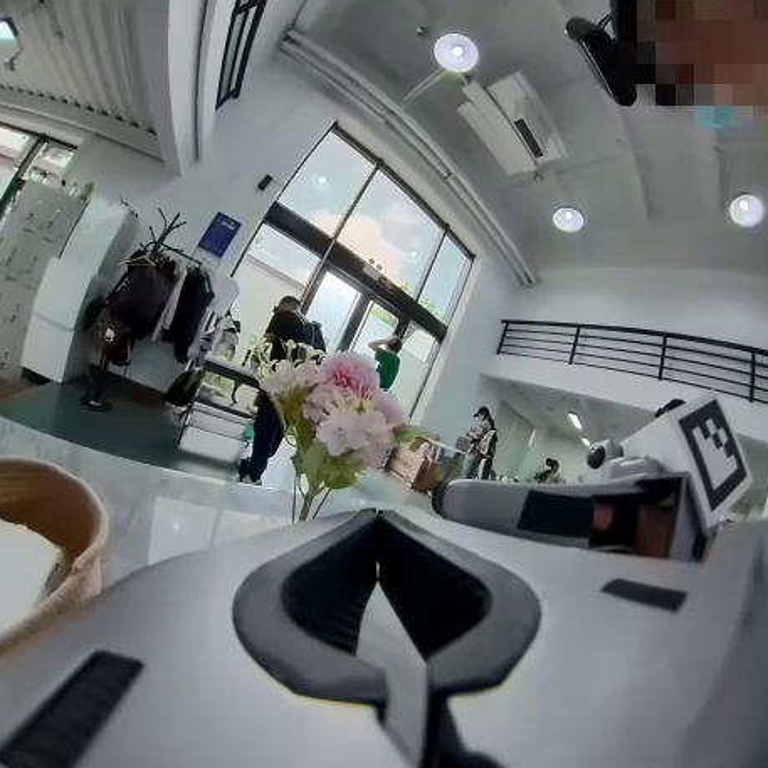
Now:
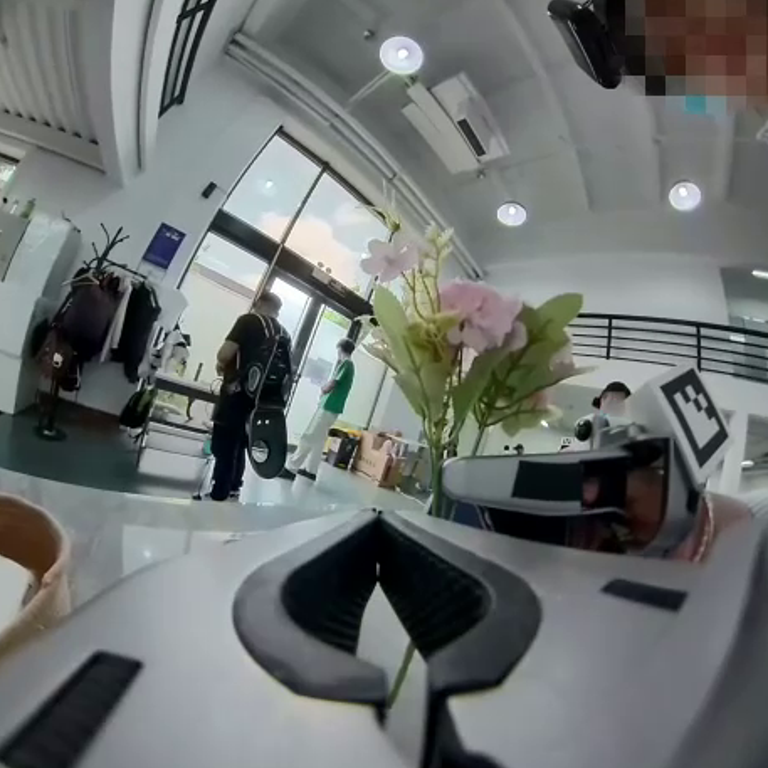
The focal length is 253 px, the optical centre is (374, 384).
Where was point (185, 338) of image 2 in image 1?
[236, 325]
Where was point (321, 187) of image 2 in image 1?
[375, 184]
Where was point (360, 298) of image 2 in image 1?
[409, 296]
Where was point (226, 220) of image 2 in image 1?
[280, 213]
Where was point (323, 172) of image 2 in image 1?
[377, 169]
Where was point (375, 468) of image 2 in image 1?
[410, 469]
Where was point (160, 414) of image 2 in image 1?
[206, 395]
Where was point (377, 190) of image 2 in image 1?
[431, 189]
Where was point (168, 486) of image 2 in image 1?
[208, 465]
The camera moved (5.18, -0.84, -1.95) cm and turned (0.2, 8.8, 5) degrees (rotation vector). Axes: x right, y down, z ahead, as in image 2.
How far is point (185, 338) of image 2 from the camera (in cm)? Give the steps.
In image 1: (236, 325)
Lens distortion: too large to triangulate
Depth ≈ 232.7 cm
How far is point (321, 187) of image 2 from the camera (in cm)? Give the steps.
In image 1: (375, 184)
Lens distortion: too large to triangulate
Depth ≈ 346.3 cm
